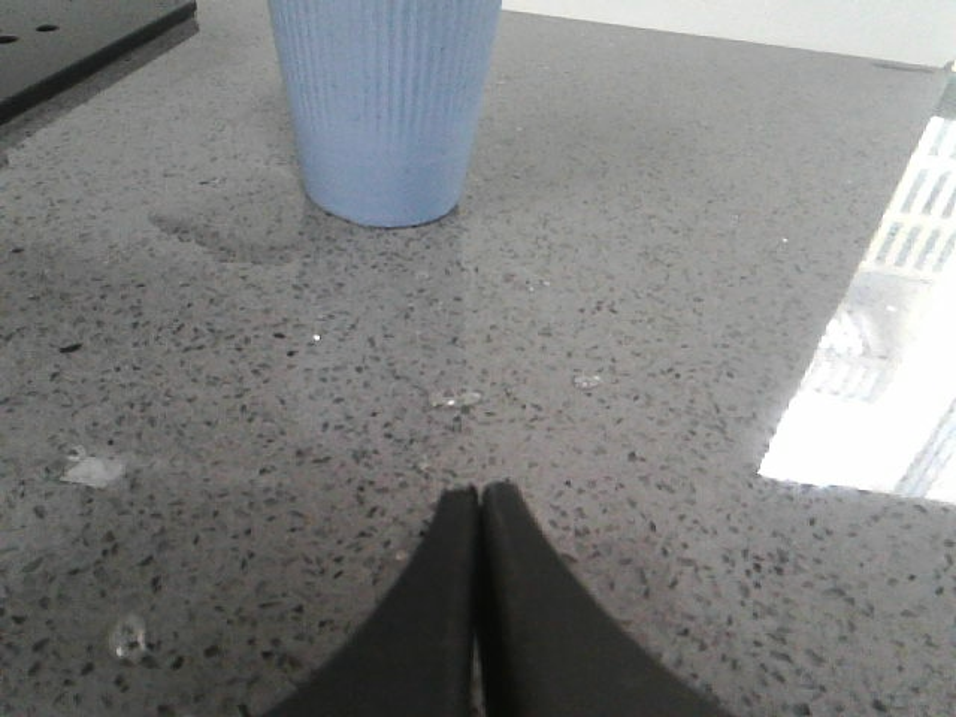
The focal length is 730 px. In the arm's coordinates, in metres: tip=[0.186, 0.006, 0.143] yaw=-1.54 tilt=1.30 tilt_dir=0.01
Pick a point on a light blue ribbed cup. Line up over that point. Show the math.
Light blue ribbed cup: at (383, 75)
Spot straight below the gripper: (477, 654)
Offset right in the picture ~ -0.029 m
Offset up in the picture ~ 0.140 m
Picture right, in the arm's axes = (cos(yaw), sin(yaw)) = (cos(-1.54), sin(-1.54)) = (0.031, -1.000)
Picture up, in the arm's axes = (-sin(yaw), cos(yaw)) = (1.000, 0.031)
Move = offset right * picture right + offset up * picture up = -0.029 * (0.031, -1.000) + 0.140 * (1.000, 0.031) = (0.139, 0.033) m
New position = tip + move = (0.186, 0.006) + (0.139, 0.033) = (0.325, 0.039) m
Distance to move = sqrt(0.139**2 + 0.033**2) = 0.143 m
Already lined up (within 0.02 m)? 0.143 >= 0.02, so no
